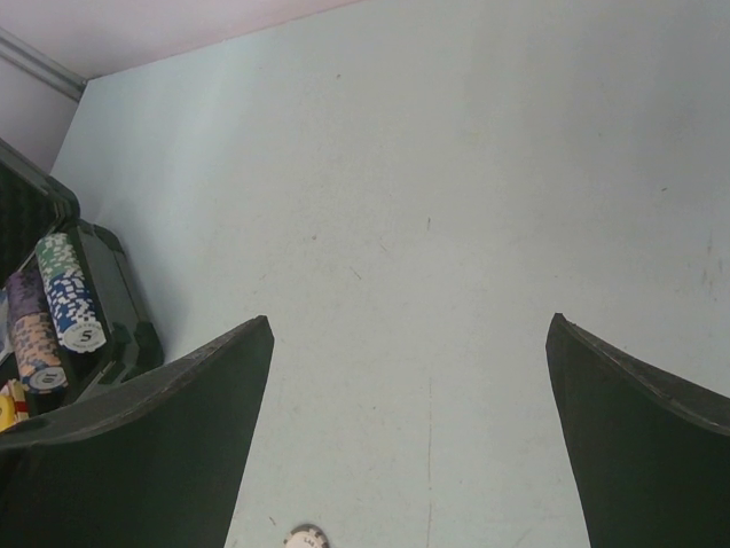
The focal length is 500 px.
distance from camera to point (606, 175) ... 29.1 cm
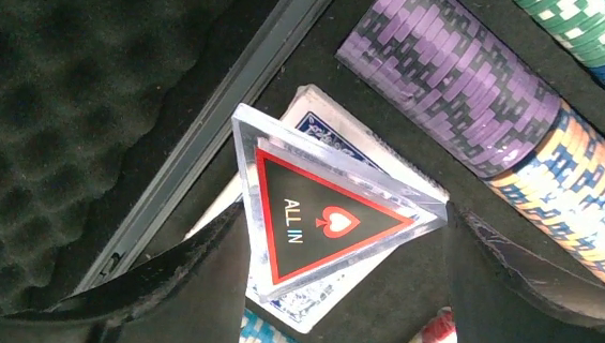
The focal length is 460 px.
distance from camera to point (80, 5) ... 14.3 cm
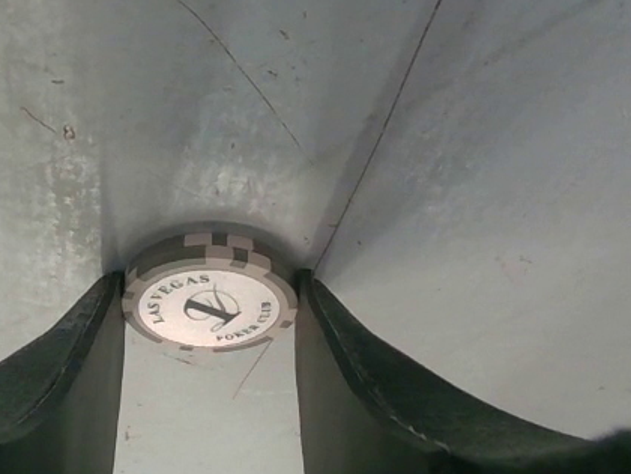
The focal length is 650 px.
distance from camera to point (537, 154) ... 12.5 cm
